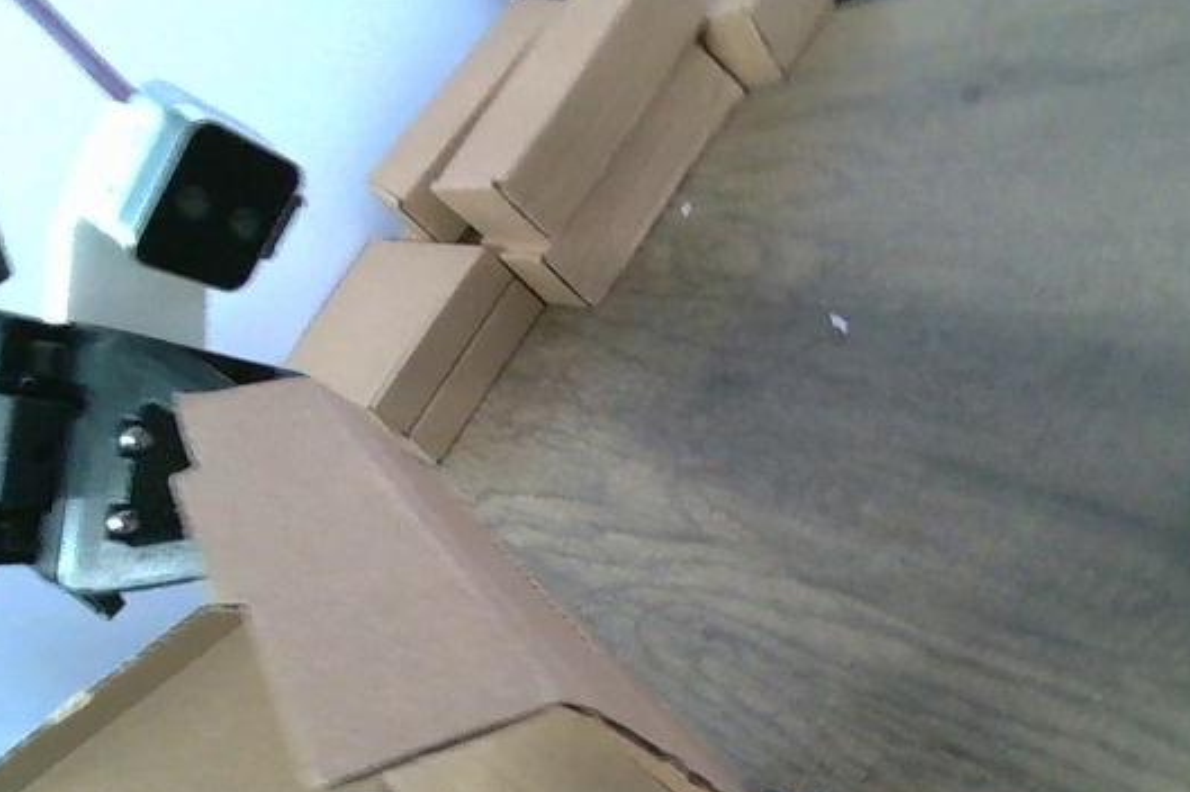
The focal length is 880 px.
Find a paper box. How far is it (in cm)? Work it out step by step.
Pixel: (599, 239)
Opposite edges: (537, 293), (730, 79)
Apparent size = √((730 - 537)² + (293 - 79)²) = 288 px
Real size ≈ 19.0 cm
Distance from the camera = focal length · real size / apparent size = 880 · 19.0 / 288 = 58.1 cm
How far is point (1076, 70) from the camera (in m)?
0.406
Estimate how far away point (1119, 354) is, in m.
0.324
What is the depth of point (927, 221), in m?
0.421
